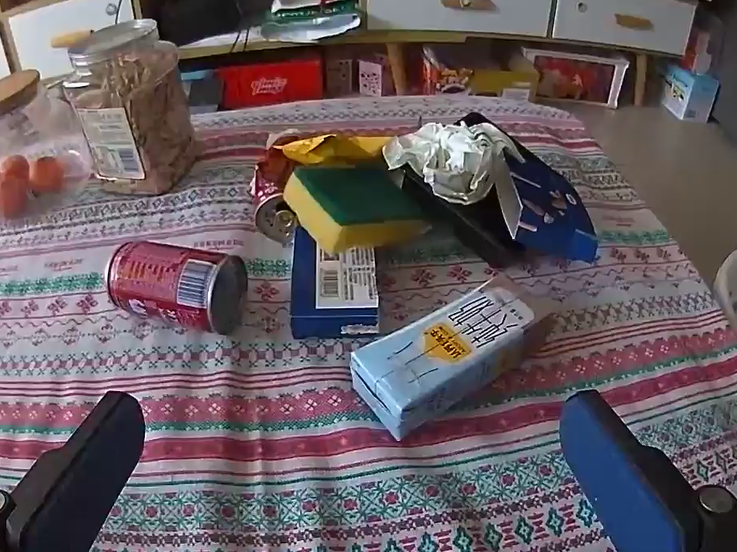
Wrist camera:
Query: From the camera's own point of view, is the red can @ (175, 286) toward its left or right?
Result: left
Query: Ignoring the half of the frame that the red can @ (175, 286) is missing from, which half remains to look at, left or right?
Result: left
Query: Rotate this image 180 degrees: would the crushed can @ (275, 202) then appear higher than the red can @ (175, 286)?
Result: no
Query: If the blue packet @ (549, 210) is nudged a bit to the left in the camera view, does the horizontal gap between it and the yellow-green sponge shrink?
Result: yes
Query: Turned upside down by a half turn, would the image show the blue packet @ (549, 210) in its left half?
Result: yes
